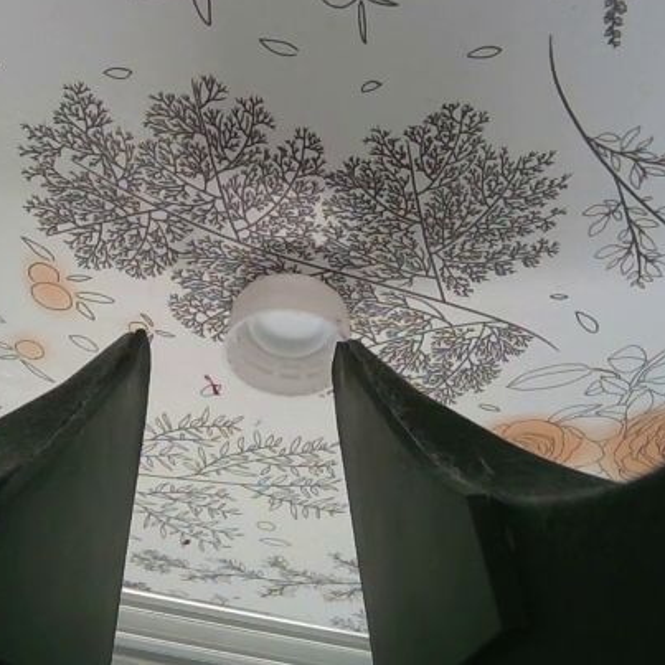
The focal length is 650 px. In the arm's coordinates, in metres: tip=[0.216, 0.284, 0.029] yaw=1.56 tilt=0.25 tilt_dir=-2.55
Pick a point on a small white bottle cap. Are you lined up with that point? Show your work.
Small white bottle cap: at (289, 322)
Spot straight below the gripper: (248, 312)
Error right in the image ≈ 0.011 m
Error up in the image ≈ -0.003 m
Image right, in the arm's axes = (cos(yaw), sin(yaw)) = (cos(1.56), sin(1.56)) = (0.011, 1.000)
Image up, in the arm's axes = (-sin(yaw), cos(yaw)) = (-1.000, 0.011)
Move = error right × image right + error up × image up = 0.011 × (0.011, 1.000) + (-0.003) × (-1.000, 0.011) = (0.003, 0.011) m
Target = tip + move = (0.216, 0.284) + (0.003, 0.011) = (0.219, 0.295) m
Distance to move = √(0.003² + 0.011²) = 0.011 m
Lined up (within 0.02 m)? 0.011 < 0.02, so yes
